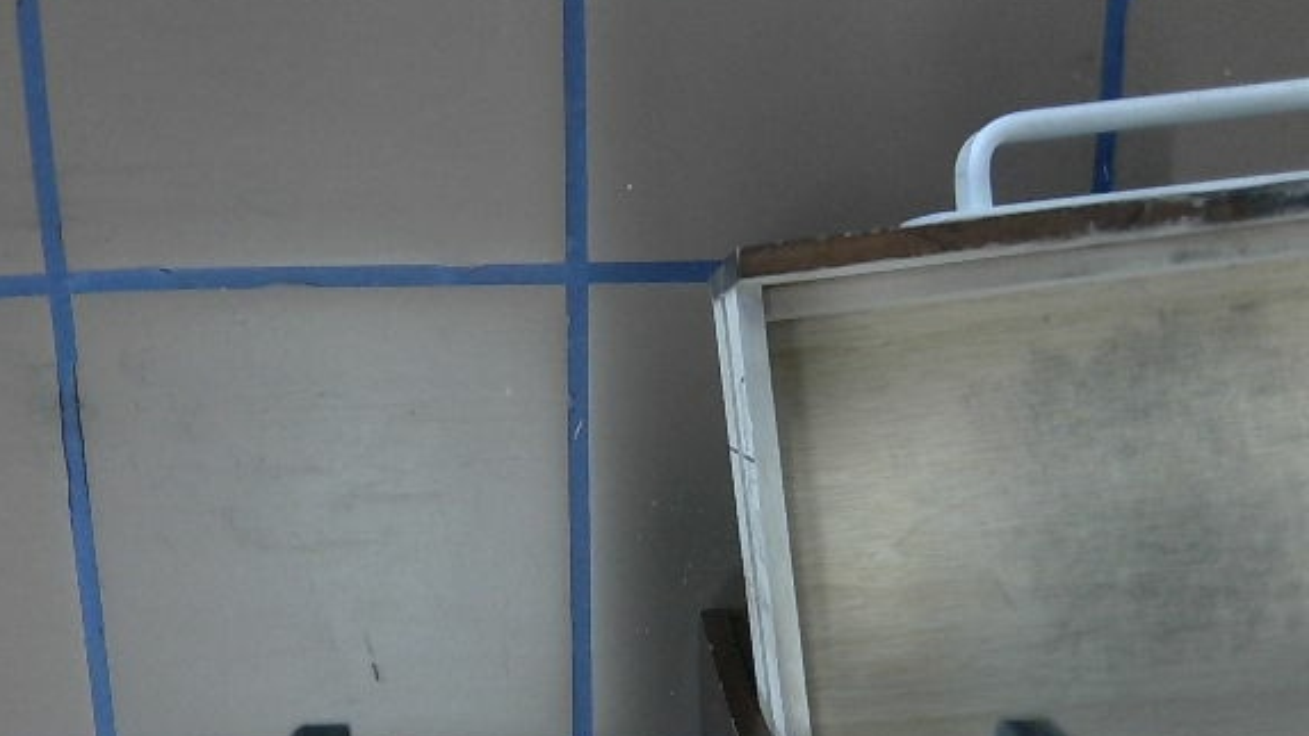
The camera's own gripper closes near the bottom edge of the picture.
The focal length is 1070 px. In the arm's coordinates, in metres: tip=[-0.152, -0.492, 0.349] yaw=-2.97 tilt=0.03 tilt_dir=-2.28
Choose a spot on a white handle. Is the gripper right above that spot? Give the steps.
White handle: at (1271, 99)
Going straight down, the gripper lands at: (622, 416)
Offset right in the image ≈ 0.208 m
Offset up in the image ≈ 0.119 m
Image right, in the arm's axes = (cos(yaw), sin(yaw)) = (cos(-2.97), sin(-2.97)) = (-0.985, -0.171)
Image up, in the arm's axes = (-sin(yaw), cos(yaw)) = (0.171, -0.985)
Move = offset right × image right + offset up × image up = 0.208 × (-0.985, -0.171) + 0.119 × (0.171, -0.985) = (-0.185, -0.153) m
Goal = tip + move = (-0.152, -0.492) + (-0.185, -0.153) = (-0.337, -0.645) m
Distance to move = √((-0.185)² + (-0.153)²) = 0.240 m
Lined up (within 0.02 m)? 0.240 ≥ 0.02, so no
